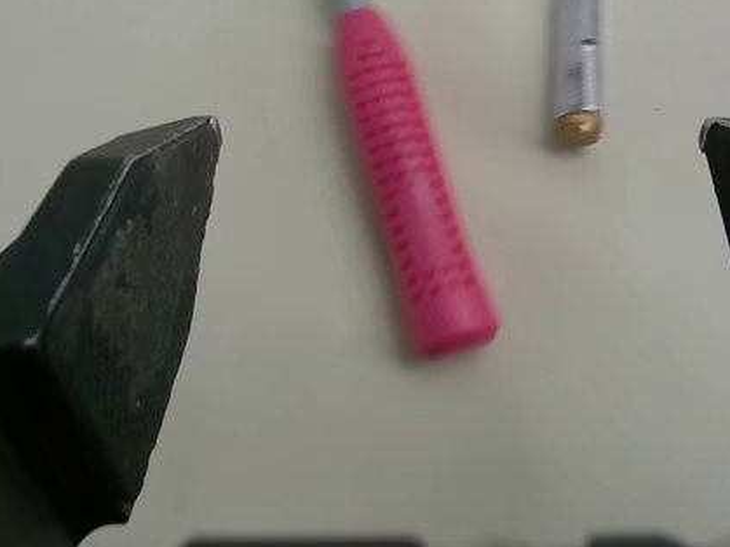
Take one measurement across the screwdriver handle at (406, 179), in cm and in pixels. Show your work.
Actual size ≈ 2.1 cm
Opposite edges: (371, 189), (443, 170)
Apparent size = √((443 - 371)² + (189 - 170)²) = 74 px
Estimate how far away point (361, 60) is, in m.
0.205
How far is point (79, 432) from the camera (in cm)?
5.9
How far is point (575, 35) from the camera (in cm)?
21.3
